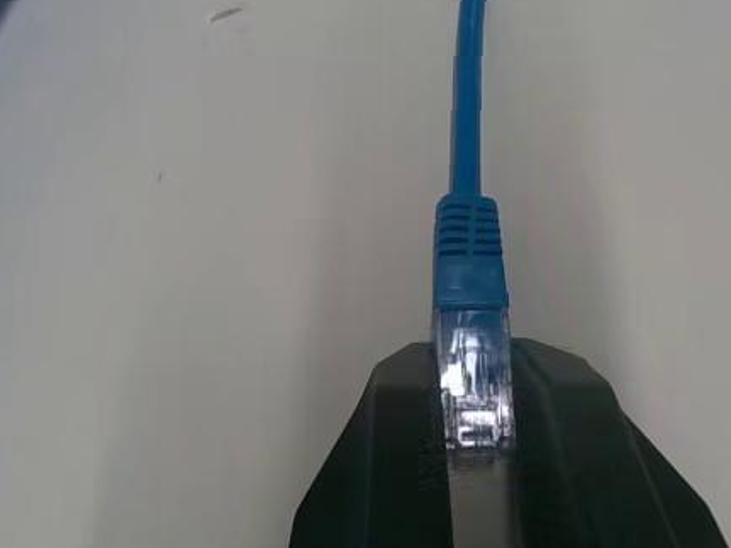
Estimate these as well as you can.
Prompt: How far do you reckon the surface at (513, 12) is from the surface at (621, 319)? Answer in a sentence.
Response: The segment joining the surface at (513, 12) and the surface at (621, 319) has a length of 6.7 centimetres.

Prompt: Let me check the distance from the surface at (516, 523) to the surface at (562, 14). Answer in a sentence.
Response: The direct distance between the surface at (516, 523) and the surface at (562, 14) works out to 9.7 centimetres.

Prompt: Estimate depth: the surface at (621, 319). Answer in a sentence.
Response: Measured from the camera, the surface at (621, 319) is 10.1 centimetres away.

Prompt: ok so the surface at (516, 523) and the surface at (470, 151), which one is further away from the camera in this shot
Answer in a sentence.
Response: Given the surface at (516, 523) and the surface at (470, 151), the farther one from the lens is the surface at (470, 151).

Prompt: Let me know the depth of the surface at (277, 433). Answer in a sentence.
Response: From the lens, the surface at (277, 433) is about 10.3 centimetres away.

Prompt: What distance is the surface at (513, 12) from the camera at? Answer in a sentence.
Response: The surface at (513, 12) lies at roughly 13.2 centimetres from the camera.

